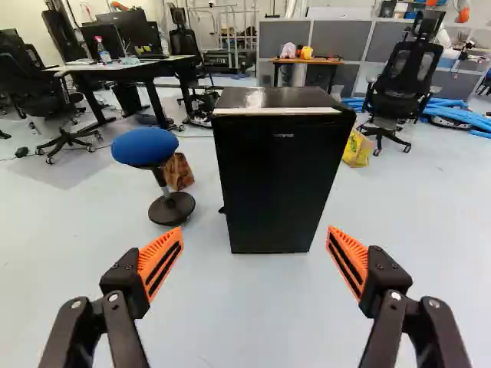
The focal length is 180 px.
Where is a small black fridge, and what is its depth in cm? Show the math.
Location: (281, 180)
Edges: (219, 170), (337, 170)
Apparent size = 337 - 219 = 118 px
Real size ≈ 44.8 cm
Distance = focal length × real size / apparent size = 180 × 44.8 / 118 = 68.3 cm
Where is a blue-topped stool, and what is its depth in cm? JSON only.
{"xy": [145, 146], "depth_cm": 86.9}
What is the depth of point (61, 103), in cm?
172.6
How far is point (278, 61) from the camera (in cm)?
259.4
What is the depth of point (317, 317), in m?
0.815
